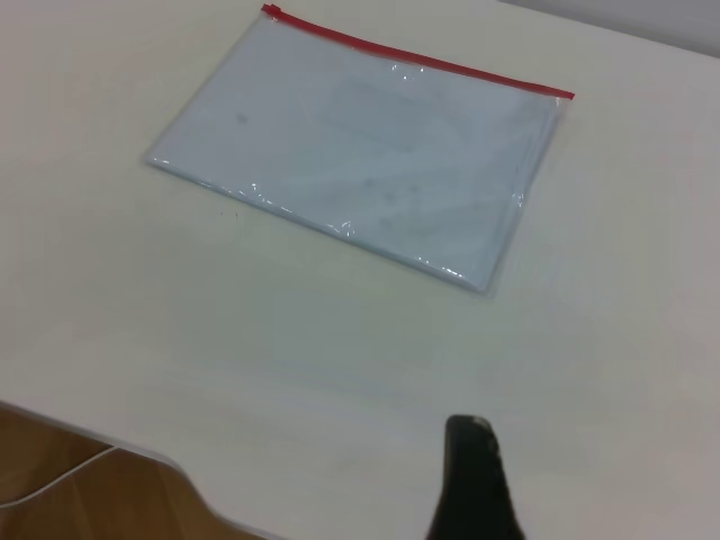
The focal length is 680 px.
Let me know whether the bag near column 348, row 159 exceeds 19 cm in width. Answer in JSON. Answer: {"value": true}
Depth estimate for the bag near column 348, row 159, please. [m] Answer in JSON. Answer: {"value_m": 0.607}
